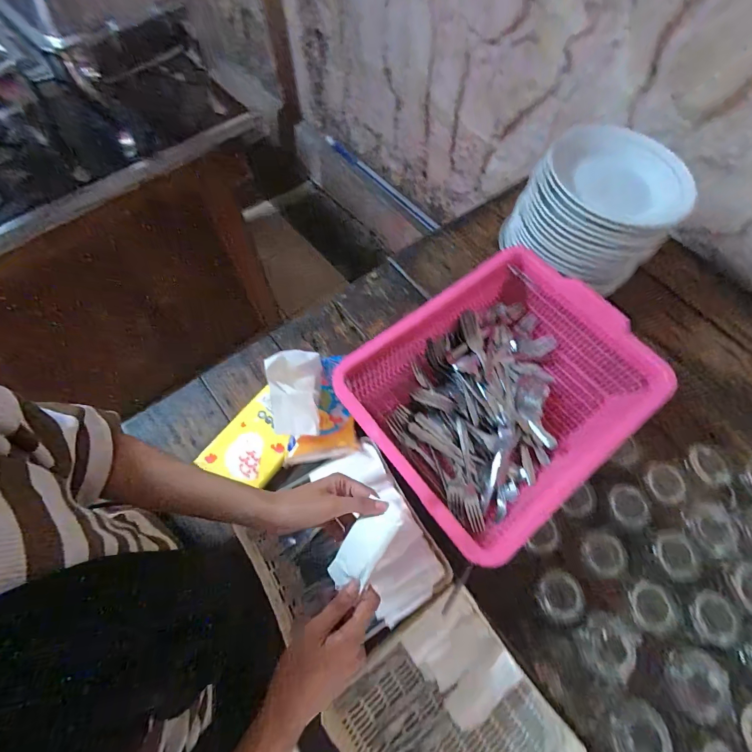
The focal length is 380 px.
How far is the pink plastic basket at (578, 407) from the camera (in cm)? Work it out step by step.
Edge pixels: (417, 499), (624, 314)
Real size: about 41.7 cm
Size in pixels = sqrt((624 - 417)^2 + (499 - 314)^2) = 278 px
Depth = focal length * real size / size in pixels = 380 * 41.7 / 278 = 57.0 cm
